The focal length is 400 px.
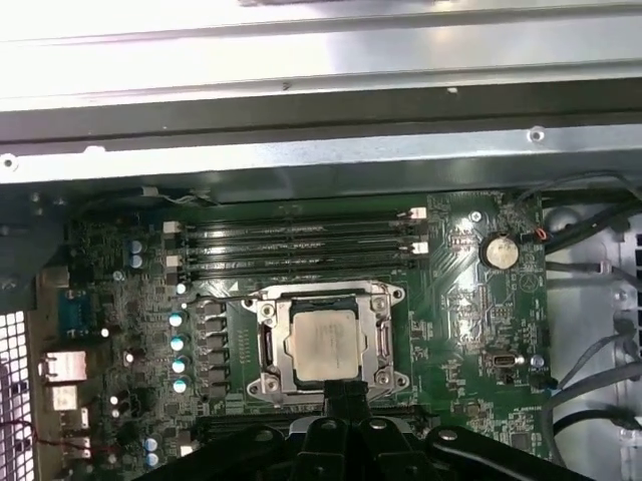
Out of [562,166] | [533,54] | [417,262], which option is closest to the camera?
[562,166]

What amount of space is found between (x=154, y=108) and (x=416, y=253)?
0.171 m

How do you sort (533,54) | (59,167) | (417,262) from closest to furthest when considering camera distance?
(59,167)
(417,262)
(533,54)

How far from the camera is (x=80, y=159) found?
10.3cm

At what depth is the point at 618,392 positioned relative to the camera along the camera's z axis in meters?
0.265

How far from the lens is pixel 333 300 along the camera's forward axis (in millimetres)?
250

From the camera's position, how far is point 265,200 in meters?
0.249

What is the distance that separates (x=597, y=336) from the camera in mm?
266

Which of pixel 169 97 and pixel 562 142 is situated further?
pixel 169 97

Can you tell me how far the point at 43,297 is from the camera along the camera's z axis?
0.228 metres

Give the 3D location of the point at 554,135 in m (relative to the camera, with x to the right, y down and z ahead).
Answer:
(0.062, -0.029, 0.103)

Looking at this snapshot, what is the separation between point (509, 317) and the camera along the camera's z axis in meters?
0.253

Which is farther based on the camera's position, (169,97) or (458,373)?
(169,97)

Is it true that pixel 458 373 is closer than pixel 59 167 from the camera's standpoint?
No

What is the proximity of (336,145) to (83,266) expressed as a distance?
0.210 m

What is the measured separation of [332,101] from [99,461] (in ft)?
0.885

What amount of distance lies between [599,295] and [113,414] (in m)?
0.324

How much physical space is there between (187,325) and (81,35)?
0.709 feet

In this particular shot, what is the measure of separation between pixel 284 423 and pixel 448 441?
0.163 meters

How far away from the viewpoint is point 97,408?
248mm

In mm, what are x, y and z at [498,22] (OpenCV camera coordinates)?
(126, -156, 277)

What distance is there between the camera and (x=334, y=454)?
3.78 inches

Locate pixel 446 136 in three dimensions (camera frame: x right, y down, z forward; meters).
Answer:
(0.033, -0.028, 0.103)
